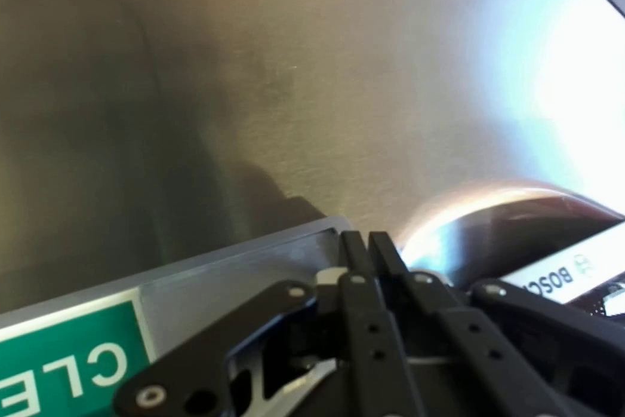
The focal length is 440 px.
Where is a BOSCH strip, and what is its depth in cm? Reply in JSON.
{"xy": [552, 279], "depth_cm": 19.6}
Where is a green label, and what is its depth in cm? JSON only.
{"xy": [54, 360], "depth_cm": 13.7}
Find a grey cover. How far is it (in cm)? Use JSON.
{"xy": [239, 279], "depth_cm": 16.6}
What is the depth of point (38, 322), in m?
0.14
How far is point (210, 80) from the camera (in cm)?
22.0
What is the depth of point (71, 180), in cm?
17.6
